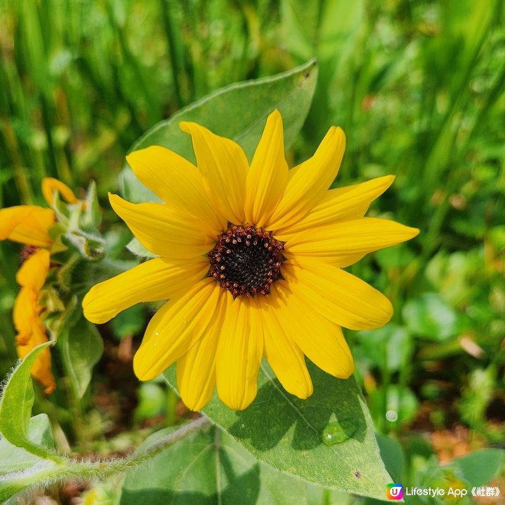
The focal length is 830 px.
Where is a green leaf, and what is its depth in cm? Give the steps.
Pixel: (305, 431)
Edge pixels: (165, 374), (390, 478)
Span in pixels = √((390 − 165)² + (478 − 374)²) = 248 px
True span ≈ 6.4 cm
Distance from the camera = focal length × true span ÷ span in pixels = 830 × 6.4 ÷ 248 = 21.4 cm
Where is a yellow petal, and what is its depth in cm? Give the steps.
Pixel: (349, 238)
Edge pixels: (285, 247), (417, 230)
Span in pixels = √((417 − 285)² + (247 − 230)²) = 133 px
True span ≈ 3.3 cm
Distance from the camera = focal length × true span ÷ span in pixels = 830 × 3.3 ÷ 133 = 20.6 cm
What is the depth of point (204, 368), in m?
0.205
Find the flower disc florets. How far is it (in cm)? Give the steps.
Pixel: (246, 260)
Edge pixels: (210, 264), (281, 256)
Span in pixels = √((281 − 210)² + (264 − 256)²) = 71 px
True span ≈ 1.9 cm
Distance from the camera = focal length × true span ÷ span in pixels = 830 × 1.9 ÷ 71 = 22.2 cm
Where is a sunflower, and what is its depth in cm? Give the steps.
Pixel: (247, 264)
Edge pixels: (95, 322), (388, 175)
Span in pixels = √((388 − 95)² + (322 − 175)²) = 328 px
True span ≈ 8.2 cm
Distance from the camera = focal length × true span ÷ span in pixels = 830 × 8.2 ÷ 328 = 20.7 cm
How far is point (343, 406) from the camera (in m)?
0.213
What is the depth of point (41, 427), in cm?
21.5
